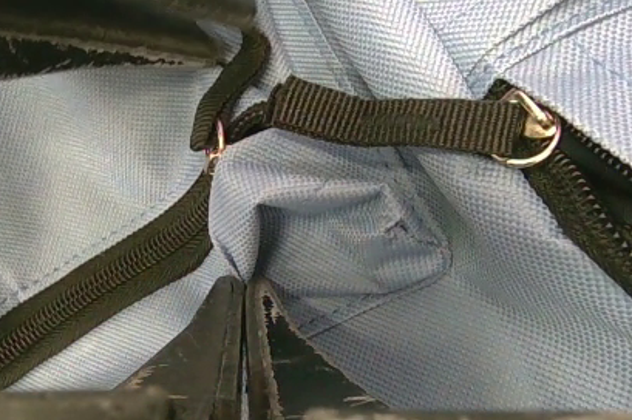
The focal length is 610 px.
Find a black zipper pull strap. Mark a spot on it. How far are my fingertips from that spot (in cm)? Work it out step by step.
Where the fingertips would meet: pixel (246, 293), depth ≈ 14.9 cm
Black zipper pull strap: pixel (472, 125), depth ≈ 10.9 cm
Forward = object depth - fingertip depth = 10.9 - 14.9 = -4.0 cm
Right of the fingertips ≈ 4.1 cm
Down from the fingertips ≈ -3.5 cm
Total distance = √(forward² + right² + down²) = √((-4.0)² + 4.1² + (-3.5)²) = 6.7 cm
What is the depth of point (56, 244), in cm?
16.5
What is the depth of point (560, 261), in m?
0.11
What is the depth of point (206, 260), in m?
0.15
